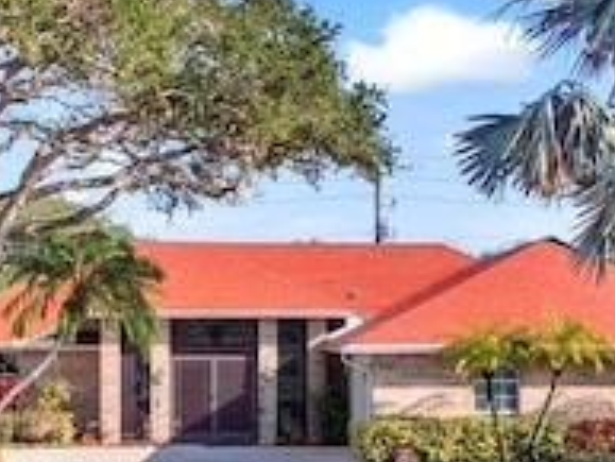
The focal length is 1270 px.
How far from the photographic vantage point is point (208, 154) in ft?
65.6

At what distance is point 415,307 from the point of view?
2395 cm

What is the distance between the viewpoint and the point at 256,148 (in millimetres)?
18600

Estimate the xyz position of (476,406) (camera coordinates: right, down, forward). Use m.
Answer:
(3.02, 3.15, 22.63)

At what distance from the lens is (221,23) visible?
17088 mm

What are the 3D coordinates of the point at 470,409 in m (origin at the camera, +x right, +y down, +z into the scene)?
(2.90, 3.20, 22.63)

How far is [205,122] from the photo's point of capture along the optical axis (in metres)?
18.2

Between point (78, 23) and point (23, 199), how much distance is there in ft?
18.0

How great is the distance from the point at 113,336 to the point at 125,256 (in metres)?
7.21

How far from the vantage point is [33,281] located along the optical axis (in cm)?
2299

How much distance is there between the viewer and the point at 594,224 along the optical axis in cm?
1108

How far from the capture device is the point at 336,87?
61.1ft

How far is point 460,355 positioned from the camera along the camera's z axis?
20360mm

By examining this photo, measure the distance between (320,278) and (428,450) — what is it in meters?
10.8

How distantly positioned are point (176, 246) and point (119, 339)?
4.05 m

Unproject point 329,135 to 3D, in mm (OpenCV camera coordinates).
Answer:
(323, -1378, 18916)
